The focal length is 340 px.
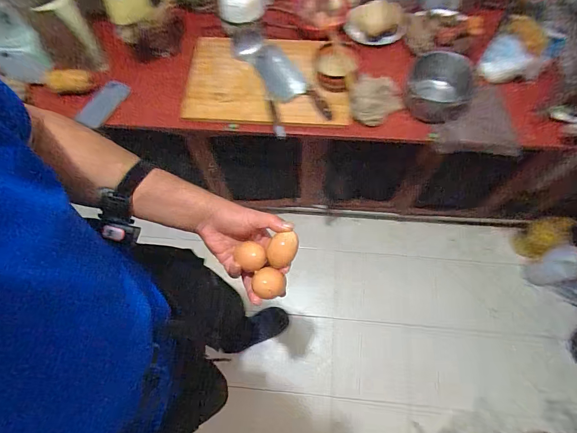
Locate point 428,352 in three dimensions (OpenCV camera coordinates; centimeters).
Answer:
(59.0, 57.3, 141.3)

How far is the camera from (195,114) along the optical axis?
0.95m

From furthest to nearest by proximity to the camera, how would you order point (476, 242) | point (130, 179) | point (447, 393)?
point (476, 242)
point (447, 393)
point (130, 179)

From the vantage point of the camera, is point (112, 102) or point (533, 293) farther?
point (533, 293)

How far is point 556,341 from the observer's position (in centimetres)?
138.8

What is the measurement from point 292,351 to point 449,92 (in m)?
1.12

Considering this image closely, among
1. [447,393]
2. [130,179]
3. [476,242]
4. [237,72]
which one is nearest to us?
[130,179]

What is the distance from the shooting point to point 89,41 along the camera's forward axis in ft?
3.07

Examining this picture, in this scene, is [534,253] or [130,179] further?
[534,253]

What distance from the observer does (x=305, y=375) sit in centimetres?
138.3

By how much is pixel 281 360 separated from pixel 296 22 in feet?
4.05

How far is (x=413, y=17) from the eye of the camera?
103.4 cm

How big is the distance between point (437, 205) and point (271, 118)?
2.821 ft

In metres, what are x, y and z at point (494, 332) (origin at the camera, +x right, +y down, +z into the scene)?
(0.890, 0.499, 1.452)

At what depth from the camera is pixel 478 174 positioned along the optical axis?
4.155 feet

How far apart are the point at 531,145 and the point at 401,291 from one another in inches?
31.82

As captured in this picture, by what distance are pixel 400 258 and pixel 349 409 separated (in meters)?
0.68

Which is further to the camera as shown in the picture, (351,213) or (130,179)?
(351,213)

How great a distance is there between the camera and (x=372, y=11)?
102.4 centimetres

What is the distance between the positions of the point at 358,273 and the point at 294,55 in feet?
3.13

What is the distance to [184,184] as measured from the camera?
47.9 cm

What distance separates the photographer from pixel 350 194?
58.08 inches

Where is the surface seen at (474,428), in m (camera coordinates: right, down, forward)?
(0.682, 0.779, 1.228)
